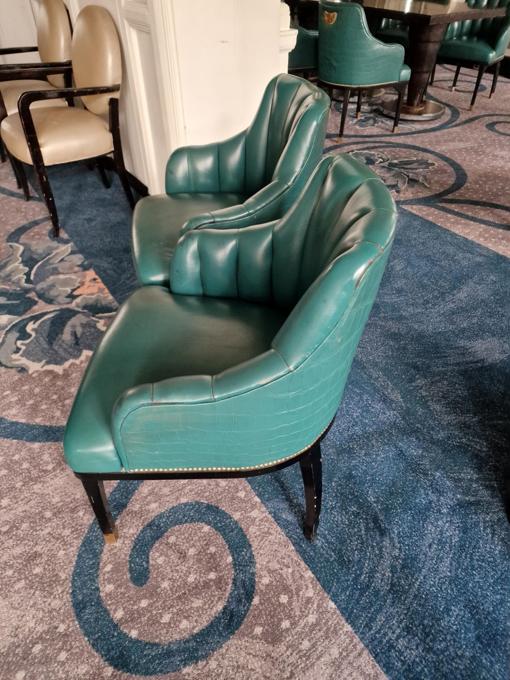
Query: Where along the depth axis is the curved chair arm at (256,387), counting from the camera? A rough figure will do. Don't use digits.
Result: Four feet.
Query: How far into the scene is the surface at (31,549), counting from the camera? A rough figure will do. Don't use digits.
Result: Five feet.
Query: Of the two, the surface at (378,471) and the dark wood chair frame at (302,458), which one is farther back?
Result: The surface at (378,471).
